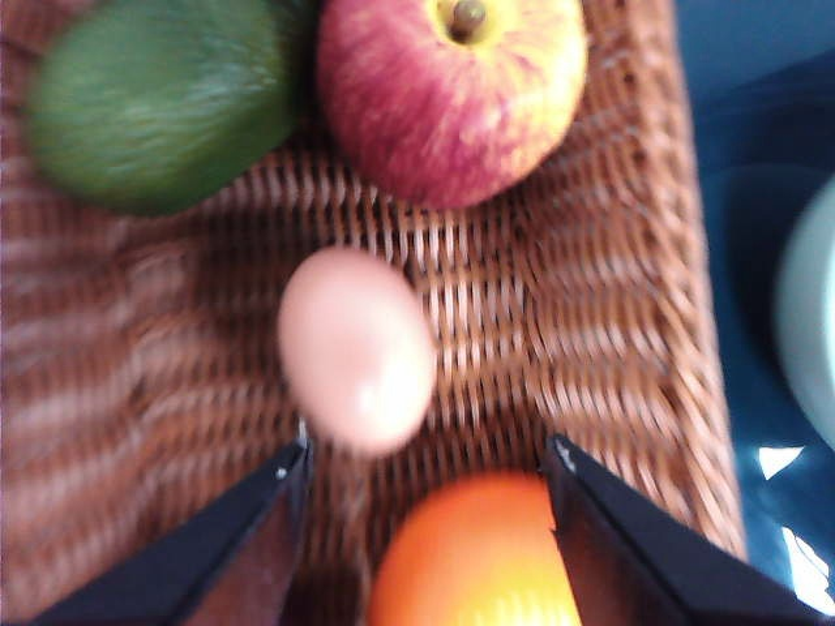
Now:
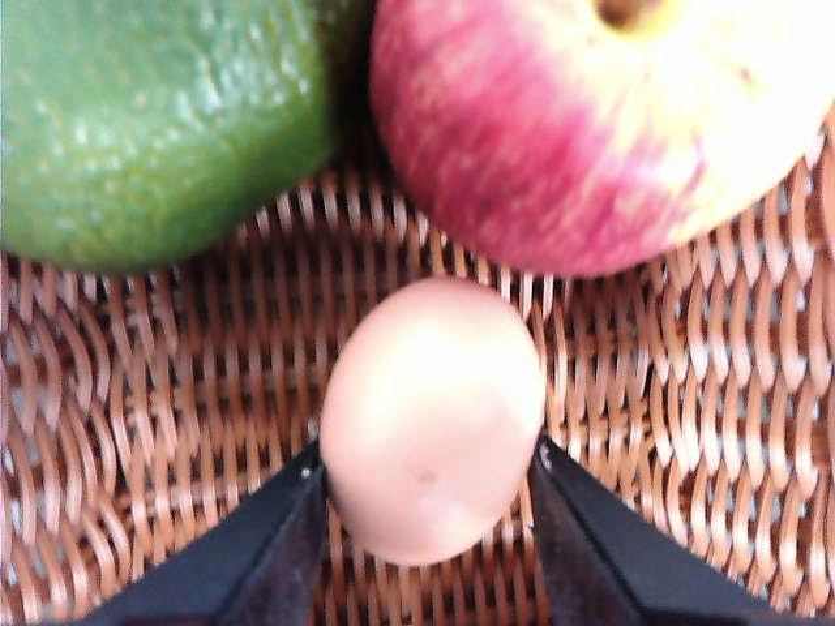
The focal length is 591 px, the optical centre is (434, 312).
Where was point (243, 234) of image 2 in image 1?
[223, 200]
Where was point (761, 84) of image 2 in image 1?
[534, 65]
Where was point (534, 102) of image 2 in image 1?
[407, 78]
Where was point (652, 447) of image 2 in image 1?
[530, 347]
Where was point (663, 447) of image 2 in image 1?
[537, 346]
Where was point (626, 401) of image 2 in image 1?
[510, 313]
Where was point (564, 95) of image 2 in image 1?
[424, 73]
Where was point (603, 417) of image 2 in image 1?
[495, 327]
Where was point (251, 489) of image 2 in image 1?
[237, 391]
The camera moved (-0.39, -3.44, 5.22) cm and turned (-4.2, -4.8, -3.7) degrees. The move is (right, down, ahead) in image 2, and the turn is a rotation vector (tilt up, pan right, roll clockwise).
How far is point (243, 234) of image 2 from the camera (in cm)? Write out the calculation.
Same point in image 1: (223, 200)
Lens distortion: small
Without the rotation = (223, 200) rotated by (4.2, 4.8, 3.7) degrees = (283, 146)
Disparity in y = 146 − 234 = -88 px
Pixels from centre = 146 − 312 = -166 px
Depth = (focal length × move down − pixels from centre × move ahead) / disparity = (591 × (-3.44) − (-166) × 5.22) / (-88) = (-2033.04 − (-866.52)) / (-88) = -1166.52 / (-88) = 13.3 cm
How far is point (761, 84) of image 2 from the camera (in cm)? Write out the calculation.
Same point in image 1: (534, 65)
Lens distortion: small
Without the rotation = (534, 65) rotated by (4.2, 4.8, 3.7) degrees = (608, 16)
Disparity in x = 608 − 761 = -153 px
Pixels from centre = 608 − 434 = 174 px
Depth = (focal length × move right − pixels from centre × move ahead) / disparity = (591 × (-0.39) − 174 × 5.22) / (-153) = (-230.49 − 908.28) / (-153) = -1138.77 / (-153) = 7.4 cm
